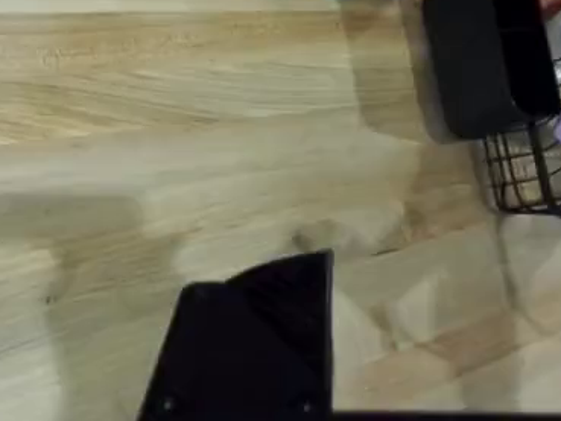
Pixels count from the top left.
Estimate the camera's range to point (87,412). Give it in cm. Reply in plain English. The range from the camera to point (87,412) is 39.2 centimeters.
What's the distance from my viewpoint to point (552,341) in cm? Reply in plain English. The distance from the camera to point (552,341) is 57.3 centimeters.
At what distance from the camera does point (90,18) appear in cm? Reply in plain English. Relative to the camera, point (90,18) sits at a depth of 42.8 centimeters.
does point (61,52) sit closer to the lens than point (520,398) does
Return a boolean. true
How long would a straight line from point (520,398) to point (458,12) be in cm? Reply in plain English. From point (520,398) to point (458,12) it is 38.4 centimeters.
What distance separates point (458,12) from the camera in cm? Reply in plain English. The camera's distance to point (458,12) comes out to 46.5 centimeters.
